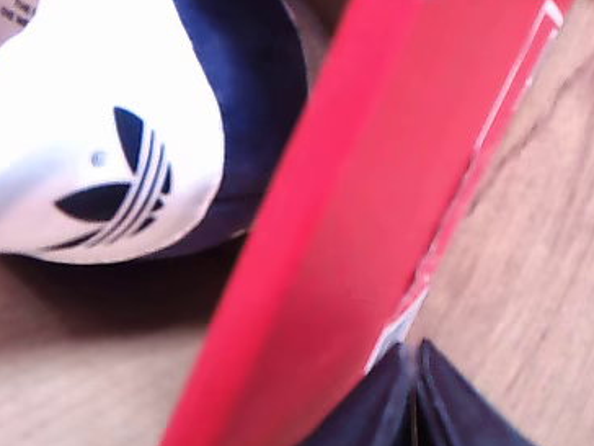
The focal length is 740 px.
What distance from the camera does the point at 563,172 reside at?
167mm

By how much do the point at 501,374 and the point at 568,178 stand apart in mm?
51

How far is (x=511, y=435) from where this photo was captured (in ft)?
0.304

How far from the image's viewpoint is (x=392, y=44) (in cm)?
6.5

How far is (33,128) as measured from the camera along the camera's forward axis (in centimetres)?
10.4

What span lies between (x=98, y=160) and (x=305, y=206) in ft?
0.171

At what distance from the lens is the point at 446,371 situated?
11.4 centimetres

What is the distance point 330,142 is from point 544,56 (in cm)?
11.4

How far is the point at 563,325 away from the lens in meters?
0.171

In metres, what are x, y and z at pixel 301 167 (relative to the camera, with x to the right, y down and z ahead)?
(0.000, -0.005, 0.069)

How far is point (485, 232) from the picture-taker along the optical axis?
0.176 meters

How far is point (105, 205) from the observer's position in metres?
0.117

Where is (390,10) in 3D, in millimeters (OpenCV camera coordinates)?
(8, -19, 64)

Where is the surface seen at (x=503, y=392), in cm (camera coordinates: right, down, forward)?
(5.1, 4.2, 17.9)

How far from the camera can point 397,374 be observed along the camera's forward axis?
114 mm
